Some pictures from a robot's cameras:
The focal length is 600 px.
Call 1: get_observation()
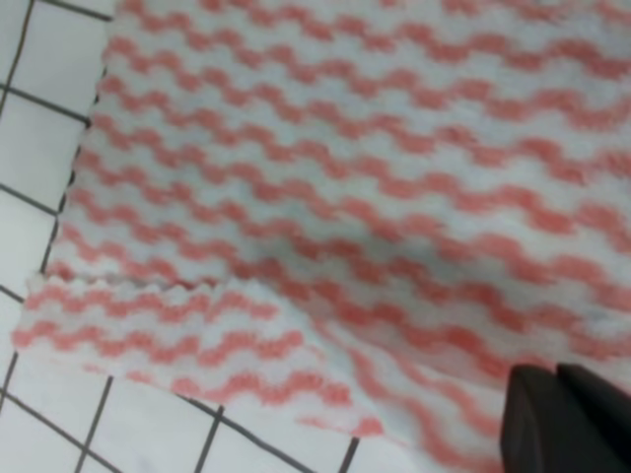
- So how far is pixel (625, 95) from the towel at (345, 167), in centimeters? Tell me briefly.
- Approximately 8.0 centimeters.
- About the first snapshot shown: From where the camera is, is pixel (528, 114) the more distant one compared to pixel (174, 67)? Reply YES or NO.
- NO
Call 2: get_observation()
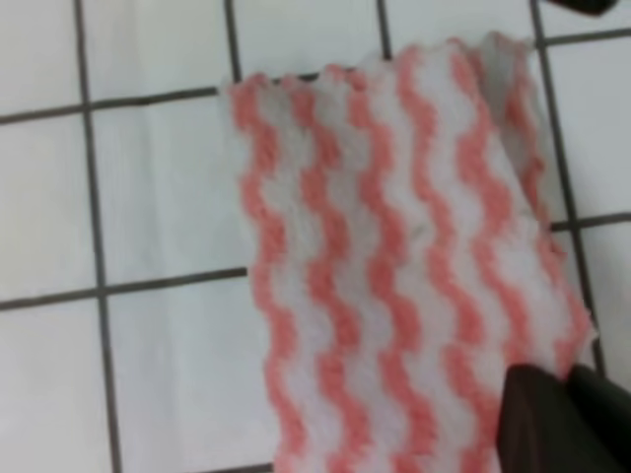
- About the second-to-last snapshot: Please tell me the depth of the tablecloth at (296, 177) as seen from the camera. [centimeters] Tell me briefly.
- Looks like 19.8 centimeters.
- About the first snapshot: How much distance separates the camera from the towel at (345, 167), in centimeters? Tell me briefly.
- Looks like 19.1 centimeters.
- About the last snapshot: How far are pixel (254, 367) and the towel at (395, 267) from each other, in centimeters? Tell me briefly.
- Approximately 4.4 centimeters.
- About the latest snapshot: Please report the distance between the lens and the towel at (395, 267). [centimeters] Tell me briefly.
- Estimated at 14.9 centimeters.
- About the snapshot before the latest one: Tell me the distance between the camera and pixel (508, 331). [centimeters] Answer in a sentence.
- The camera is 17.0 centimeters from pixel (508, 331).
